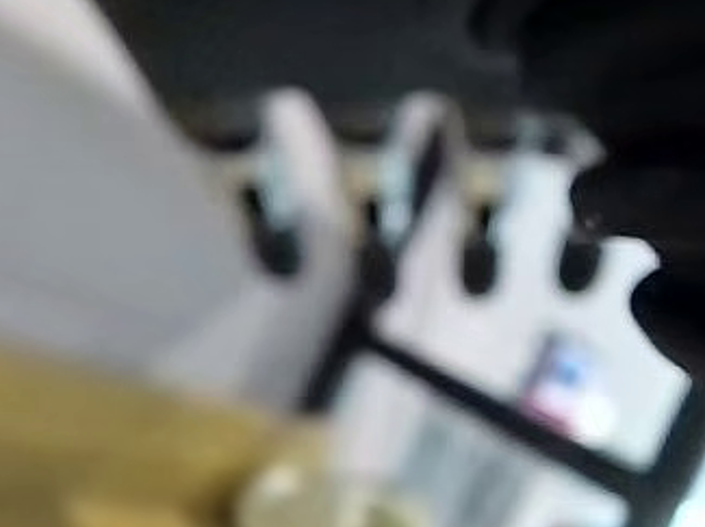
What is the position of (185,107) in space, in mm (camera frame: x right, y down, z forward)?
(-25, -23, 118)

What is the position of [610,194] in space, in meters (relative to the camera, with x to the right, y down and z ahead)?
(0.027, -0.007, 0.071)

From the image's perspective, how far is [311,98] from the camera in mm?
111

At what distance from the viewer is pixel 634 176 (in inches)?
2.64

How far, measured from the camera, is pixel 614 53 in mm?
65

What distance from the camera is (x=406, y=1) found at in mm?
83

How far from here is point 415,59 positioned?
0.097 m

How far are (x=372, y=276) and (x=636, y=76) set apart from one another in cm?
12.6

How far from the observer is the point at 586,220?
7.8 centimetres

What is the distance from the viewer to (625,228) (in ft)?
0.231

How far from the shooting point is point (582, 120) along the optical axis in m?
0.072

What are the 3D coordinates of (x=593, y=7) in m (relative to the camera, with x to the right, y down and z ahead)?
(0.022, -0.023, 0.065)

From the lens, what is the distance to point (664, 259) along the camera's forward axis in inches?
2.99
